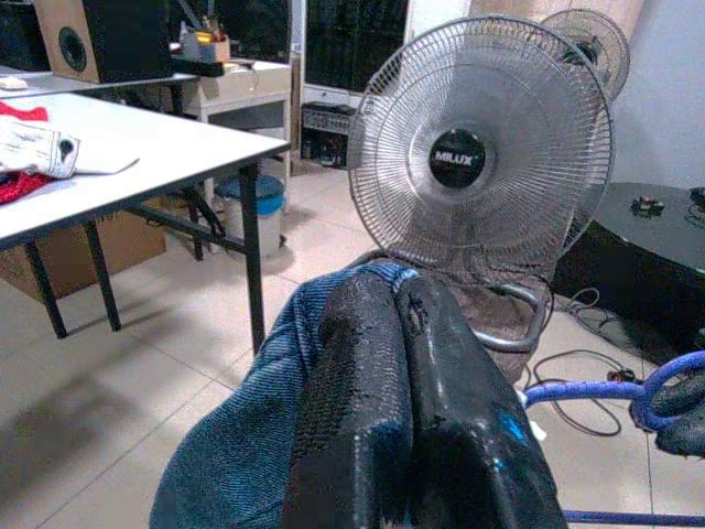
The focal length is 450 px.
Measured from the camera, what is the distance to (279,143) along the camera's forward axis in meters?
0.874

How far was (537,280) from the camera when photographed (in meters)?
1.055

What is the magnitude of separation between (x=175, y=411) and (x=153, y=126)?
68.6 centimetres

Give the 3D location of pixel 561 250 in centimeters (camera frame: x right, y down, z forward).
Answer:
(37.2, -2.8, 81.4)

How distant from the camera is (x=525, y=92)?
734 mm

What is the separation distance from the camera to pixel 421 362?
6.7 centimetres

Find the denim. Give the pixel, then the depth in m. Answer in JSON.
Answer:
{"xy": [255, 441], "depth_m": 0.099}

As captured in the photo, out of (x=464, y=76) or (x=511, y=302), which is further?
(x=511, y=302)

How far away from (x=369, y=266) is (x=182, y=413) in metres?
1.164

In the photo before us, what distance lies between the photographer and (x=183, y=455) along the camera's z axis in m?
0.109

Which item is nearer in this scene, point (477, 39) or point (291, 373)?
point (291, 373)

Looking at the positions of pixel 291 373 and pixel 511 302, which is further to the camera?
pixel 511 302

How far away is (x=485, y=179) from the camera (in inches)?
30.71

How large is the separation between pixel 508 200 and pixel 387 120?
267 mm

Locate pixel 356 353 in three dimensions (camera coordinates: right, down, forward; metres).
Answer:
(0.000, 0.013, 0.065)

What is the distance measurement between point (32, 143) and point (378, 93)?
1.837ft

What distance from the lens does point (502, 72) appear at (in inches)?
29.09

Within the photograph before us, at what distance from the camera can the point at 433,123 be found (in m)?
0.807
